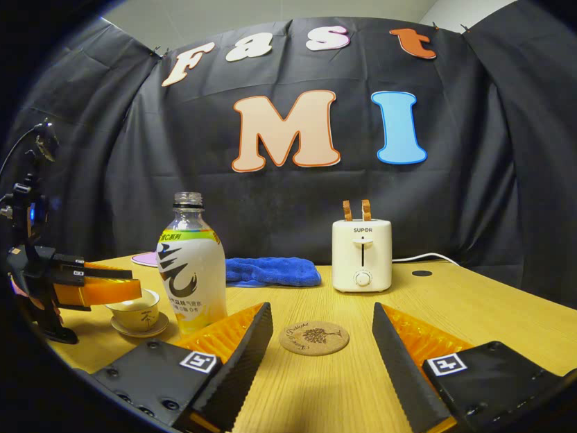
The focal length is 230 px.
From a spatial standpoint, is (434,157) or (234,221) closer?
(434,157)

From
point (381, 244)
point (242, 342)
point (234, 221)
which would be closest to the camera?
point (242, 342)

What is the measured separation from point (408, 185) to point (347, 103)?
1.307ft

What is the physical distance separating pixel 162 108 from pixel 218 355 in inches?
49.22

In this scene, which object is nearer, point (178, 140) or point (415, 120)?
point (415, 120)

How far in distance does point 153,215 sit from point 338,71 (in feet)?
3.47

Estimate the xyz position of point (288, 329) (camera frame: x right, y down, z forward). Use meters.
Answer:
(-0.007, 0.195, 0.299)

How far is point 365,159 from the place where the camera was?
2.259 ft

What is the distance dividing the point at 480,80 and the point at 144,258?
1.68 metres

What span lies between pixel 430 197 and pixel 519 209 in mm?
426

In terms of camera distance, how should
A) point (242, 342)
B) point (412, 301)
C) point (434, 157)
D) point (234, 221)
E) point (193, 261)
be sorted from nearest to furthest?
point (242, 342)
point (193, 261)
point (412, 301)
point (434, 157)
point (234, 221)

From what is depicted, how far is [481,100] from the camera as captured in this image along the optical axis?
53.0 cm

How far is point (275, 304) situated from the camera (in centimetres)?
42.1

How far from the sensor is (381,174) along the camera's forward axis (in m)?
0.68

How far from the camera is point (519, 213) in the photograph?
50.1cm

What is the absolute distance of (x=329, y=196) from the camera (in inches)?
28.96

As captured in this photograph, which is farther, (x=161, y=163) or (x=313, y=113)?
(x=161, y=163)

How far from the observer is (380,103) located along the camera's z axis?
0.65 meters

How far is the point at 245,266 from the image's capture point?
549mm

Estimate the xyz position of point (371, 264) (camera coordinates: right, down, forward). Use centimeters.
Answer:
(17.0, 11.5, 43.2)

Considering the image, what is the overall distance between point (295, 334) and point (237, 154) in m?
0.71

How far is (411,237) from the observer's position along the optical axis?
0.66 metres

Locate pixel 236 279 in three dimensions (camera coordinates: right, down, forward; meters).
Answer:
(-0.134, 0.179, 0.530)
